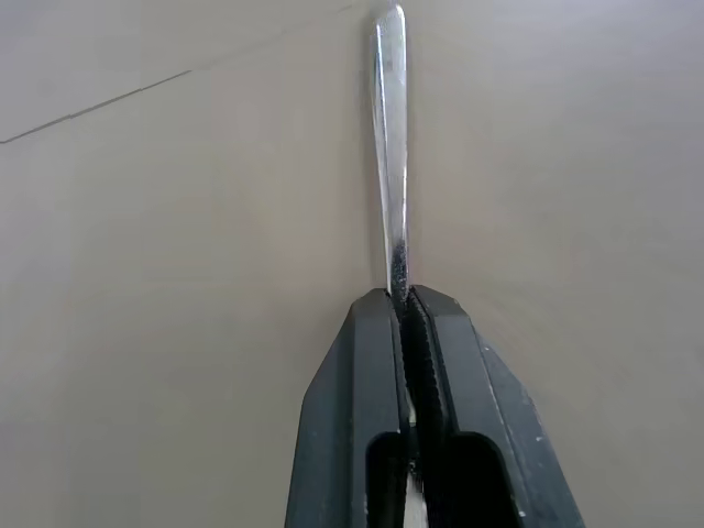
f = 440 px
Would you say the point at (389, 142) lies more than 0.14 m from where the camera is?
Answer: No.
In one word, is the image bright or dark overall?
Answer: Bright
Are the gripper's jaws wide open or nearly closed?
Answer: The jaws are nearly closed.
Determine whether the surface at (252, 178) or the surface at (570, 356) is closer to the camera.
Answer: The surface at (570, 356).
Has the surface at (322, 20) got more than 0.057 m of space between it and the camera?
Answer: Yes.
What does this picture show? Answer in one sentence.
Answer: A dark gripper holds a thin, shiny metal object, which looks like a utensil handle, above a plain beige surface with a thin dark line at the upper left.
